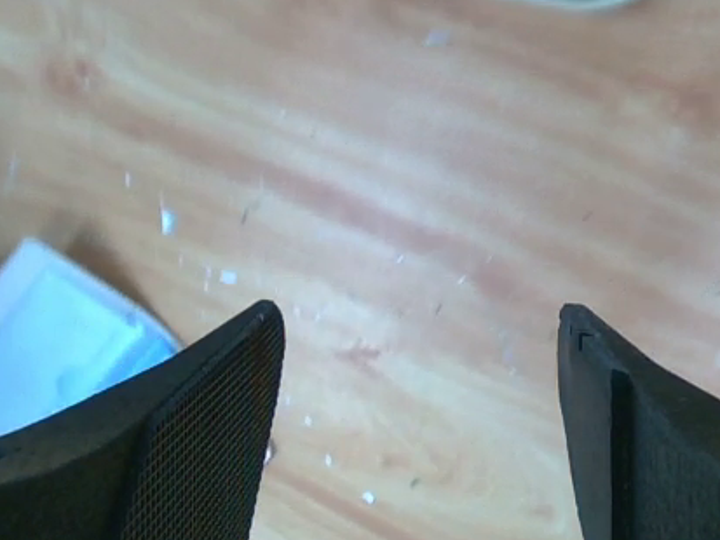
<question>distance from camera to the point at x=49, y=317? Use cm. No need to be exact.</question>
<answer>Around 38 centimeters.</answer>
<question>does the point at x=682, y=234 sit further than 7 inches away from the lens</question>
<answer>Yes.</answer>
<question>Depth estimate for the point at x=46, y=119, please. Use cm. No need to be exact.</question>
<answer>I'd say 39 centimeters.</answer>
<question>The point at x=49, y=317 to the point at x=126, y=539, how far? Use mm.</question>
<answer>Best guess: 326 millimeters.</answer>
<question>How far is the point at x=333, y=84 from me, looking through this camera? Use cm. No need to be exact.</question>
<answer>Close to 33 centimeters.</answer>
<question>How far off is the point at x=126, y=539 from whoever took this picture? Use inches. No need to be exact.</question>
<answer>Close to 3 inches.</answer>
